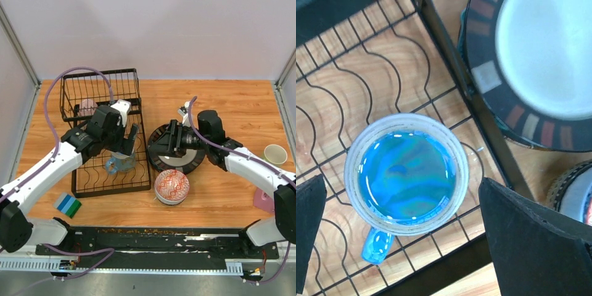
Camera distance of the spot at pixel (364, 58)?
approx. 29.4 centimeters
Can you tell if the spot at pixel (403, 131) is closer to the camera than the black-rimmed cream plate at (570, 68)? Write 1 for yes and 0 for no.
1
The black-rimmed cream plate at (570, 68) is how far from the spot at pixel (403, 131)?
approx. 20.6 centimeters
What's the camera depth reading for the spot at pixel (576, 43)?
approx. 28.8 centimeters
